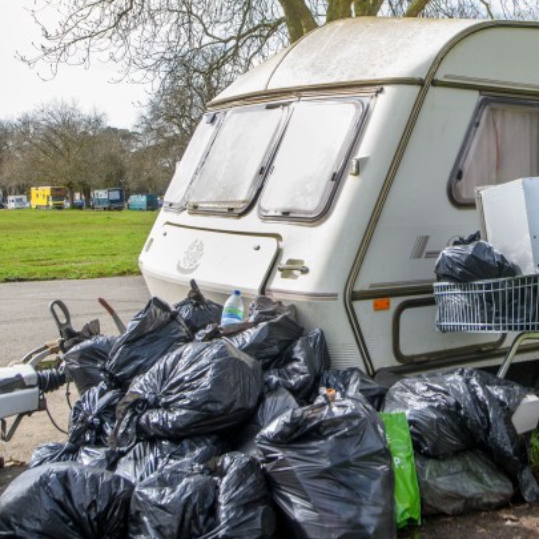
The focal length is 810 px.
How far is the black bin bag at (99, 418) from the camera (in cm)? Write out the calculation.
Opposite edges: (102, 381), (79, 446)
Actual size ≈ 33.9 cm
Size in pixels = sqrt((102 - 79)^2 + (446 - 381)^2) = 69 px
Depth = focal length * actual size / size in pixels = 810 * 33.9 / 69 = 398.0 cm
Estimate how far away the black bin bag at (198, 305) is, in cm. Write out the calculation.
Opposite edges: (185, 296), (217, 325)
Actual size ≈ 24.3 cm
Size in pixels = sqrt((217 - 185)^2 + (325 - 296)^2) = 43 px
Depth = focal length * actual size / size in pixels = 810 * 24.3 / 43 = 457.7 cm
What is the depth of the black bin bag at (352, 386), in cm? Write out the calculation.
Opposite edges: (321, 376), (386, 394)
Actual size ≈ 34.1 cm
Size in pixels = sqrt((386 - 321)^2 + (394 - 376)^2) = 67 px
Depth = focal length * actual size / size in pixels = 810 * 34.1 / 67 = 412.3 cm
